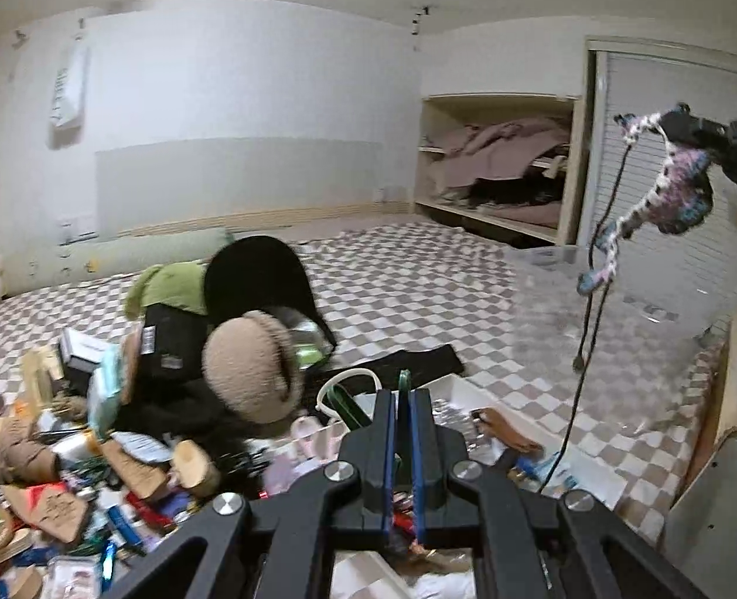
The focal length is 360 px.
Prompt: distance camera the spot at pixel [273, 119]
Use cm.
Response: About 123.1 centimeters from the camera.

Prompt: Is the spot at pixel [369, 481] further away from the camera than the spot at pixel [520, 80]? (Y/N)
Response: N

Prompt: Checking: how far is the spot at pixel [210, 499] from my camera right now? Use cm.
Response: 32.6 centimeters from the camera.

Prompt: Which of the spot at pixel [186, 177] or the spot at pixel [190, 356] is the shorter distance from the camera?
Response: the spot at pixel [190, 356]

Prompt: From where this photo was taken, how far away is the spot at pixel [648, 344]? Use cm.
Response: It's roughly 37.2 centimeters from the lens.

